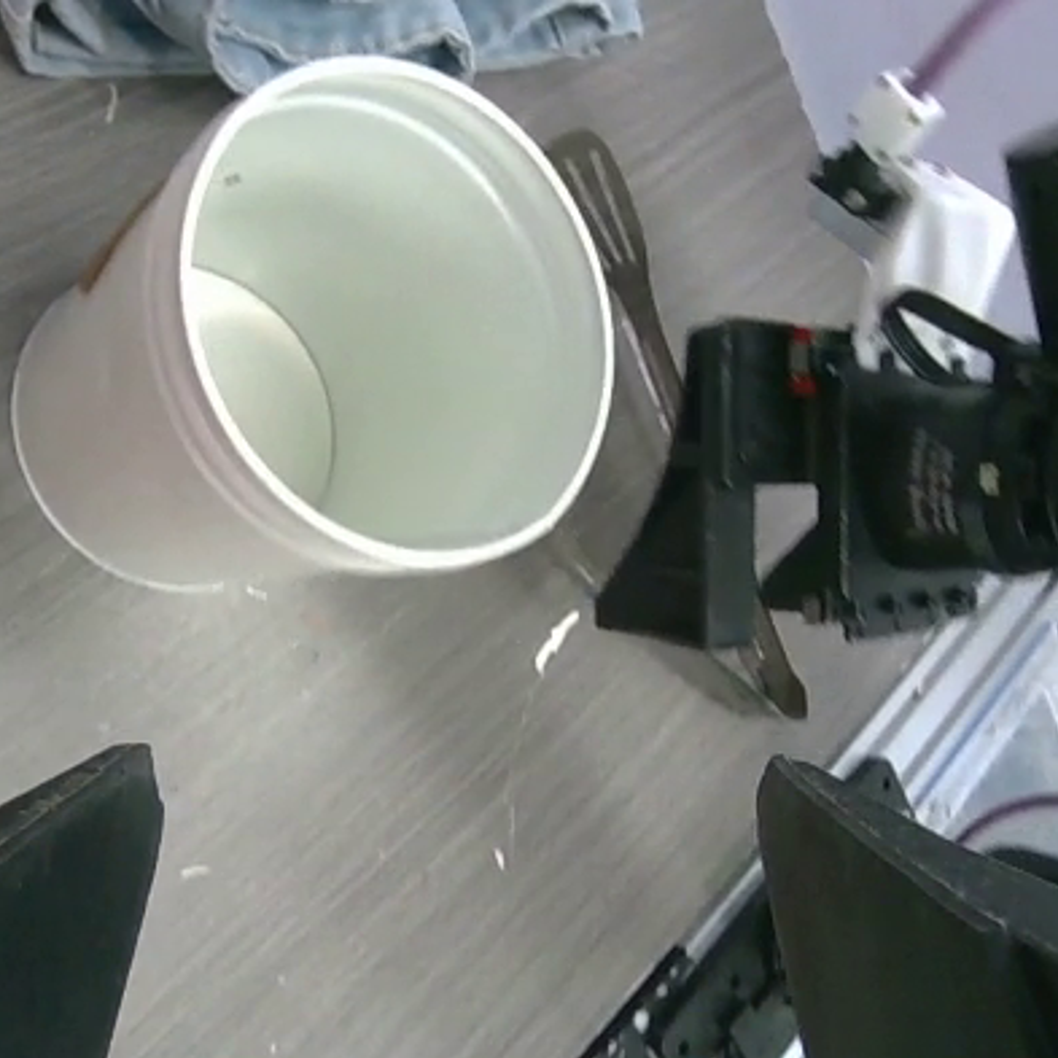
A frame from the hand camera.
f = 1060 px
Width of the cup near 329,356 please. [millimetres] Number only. 96
